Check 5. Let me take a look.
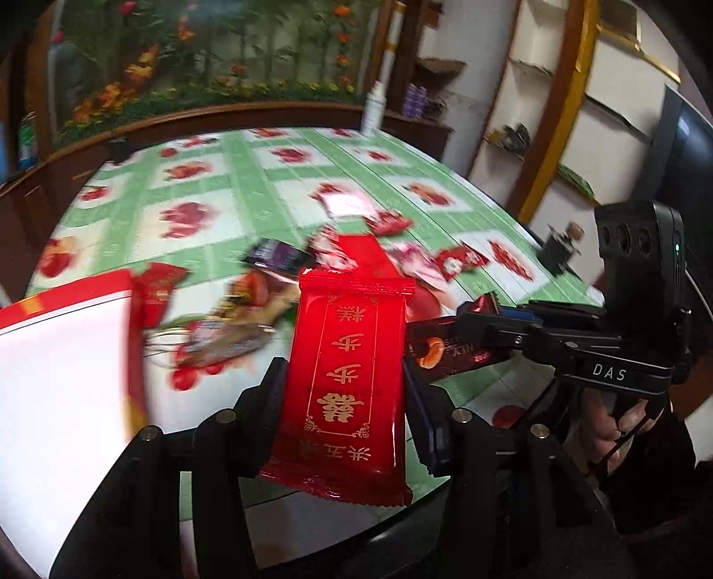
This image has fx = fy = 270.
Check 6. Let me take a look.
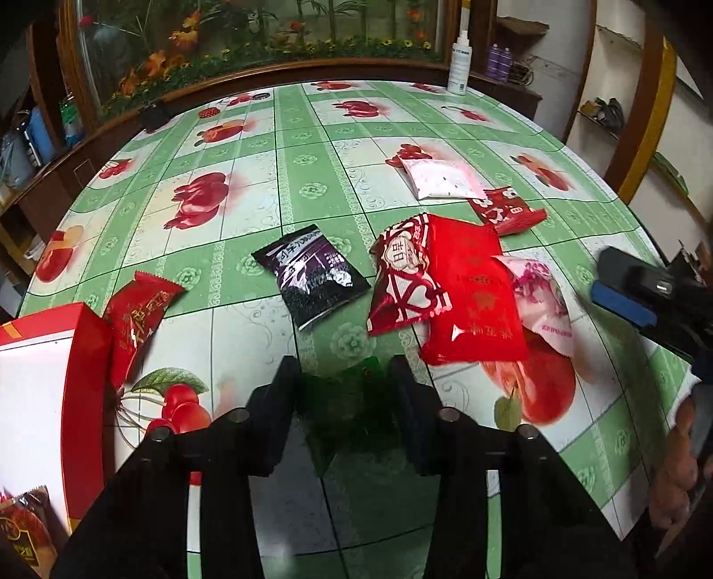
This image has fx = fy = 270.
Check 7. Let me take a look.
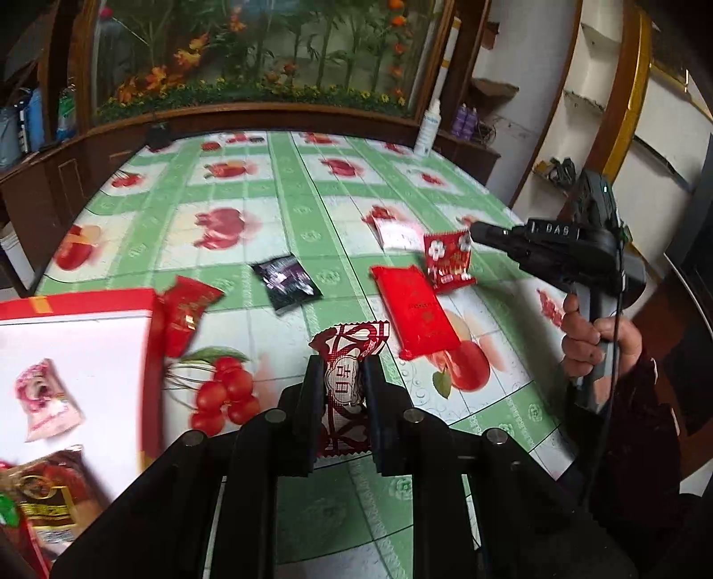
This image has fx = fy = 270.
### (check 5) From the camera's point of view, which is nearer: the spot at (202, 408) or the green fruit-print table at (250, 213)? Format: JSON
{"estimate": "spot at (202, 408)"}

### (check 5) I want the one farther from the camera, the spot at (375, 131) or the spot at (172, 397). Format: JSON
{"estimate": "spot at (375, 131)"}

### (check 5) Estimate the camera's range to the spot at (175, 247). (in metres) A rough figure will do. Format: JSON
{"estimate_m": 0.26}

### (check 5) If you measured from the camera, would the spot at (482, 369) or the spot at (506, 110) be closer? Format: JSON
{"estimate": "spot at (482, 369)"}

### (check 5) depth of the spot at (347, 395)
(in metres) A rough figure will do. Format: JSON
{"estimate_m": 0.11}

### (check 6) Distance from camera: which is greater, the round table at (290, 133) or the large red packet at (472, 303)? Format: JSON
{"estimate": "round table"}

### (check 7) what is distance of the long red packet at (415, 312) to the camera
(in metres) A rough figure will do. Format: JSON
{"estimate_m": 0.23}

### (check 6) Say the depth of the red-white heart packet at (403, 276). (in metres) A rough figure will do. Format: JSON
{"estimate_m": 0.13}

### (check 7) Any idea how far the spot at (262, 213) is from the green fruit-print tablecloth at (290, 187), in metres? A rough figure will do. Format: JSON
{"estimate_m": 0.09}

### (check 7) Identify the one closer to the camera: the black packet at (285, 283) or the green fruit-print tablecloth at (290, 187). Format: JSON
{"estimate": "black packet"}

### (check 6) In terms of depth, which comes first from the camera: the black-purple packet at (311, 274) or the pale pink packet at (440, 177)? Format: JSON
{"estimate": "black-purple packet"}

